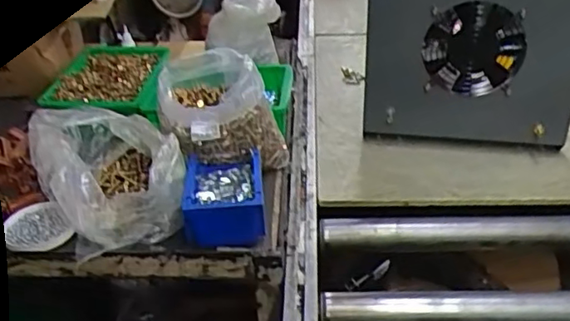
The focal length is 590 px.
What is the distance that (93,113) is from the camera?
34.07 inches

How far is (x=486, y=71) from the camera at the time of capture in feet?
2.978

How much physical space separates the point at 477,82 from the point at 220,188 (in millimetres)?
433

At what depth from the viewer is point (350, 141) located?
99.7cm

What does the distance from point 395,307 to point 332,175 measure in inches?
10.47

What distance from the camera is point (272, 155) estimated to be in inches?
34.78

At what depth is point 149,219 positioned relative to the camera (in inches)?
30.18

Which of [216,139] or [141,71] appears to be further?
[141,71]

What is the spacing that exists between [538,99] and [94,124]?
66.5 cm

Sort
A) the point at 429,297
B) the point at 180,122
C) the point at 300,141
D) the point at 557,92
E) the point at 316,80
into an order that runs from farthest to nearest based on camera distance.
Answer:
the point at 316,80, the point at 300,141, the point at 557,92, the point at 180,122, the point at 429,297

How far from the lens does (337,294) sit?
0.741 metres

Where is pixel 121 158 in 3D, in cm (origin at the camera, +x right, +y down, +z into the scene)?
(-24.3, -0.3, 88.2)

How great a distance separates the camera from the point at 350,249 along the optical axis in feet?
2.801

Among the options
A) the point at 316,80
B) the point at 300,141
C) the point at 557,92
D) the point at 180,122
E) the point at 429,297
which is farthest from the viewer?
the point at 316,80

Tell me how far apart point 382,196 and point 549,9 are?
347mm

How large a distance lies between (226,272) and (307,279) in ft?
0.352

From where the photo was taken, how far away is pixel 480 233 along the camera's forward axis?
83.1 centimetres

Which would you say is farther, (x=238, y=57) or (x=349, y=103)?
(x=349, y=103)

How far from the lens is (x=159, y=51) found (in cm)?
114.7

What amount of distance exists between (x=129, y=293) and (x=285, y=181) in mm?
439

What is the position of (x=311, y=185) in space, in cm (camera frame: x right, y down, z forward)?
(4.0, 3.9, 90.4)

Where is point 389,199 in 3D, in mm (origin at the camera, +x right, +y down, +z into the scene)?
(153, 57, 873)
